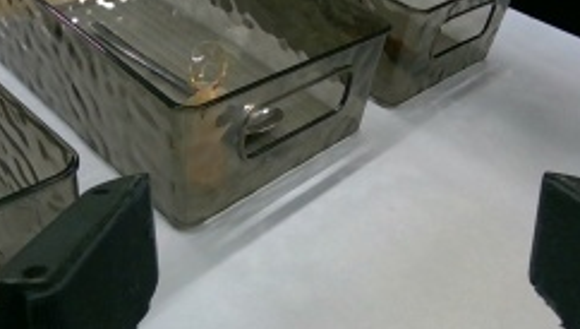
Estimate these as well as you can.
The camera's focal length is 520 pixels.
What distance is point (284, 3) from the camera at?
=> 35.6 centimeters
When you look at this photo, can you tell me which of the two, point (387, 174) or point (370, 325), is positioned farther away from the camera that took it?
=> point (387, 174)
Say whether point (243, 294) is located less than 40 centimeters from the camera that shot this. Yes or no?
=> yes
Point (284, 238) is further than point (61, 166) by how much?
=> 7.6 centimeters
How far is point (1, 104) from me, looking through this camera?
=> 21.2 centimeters
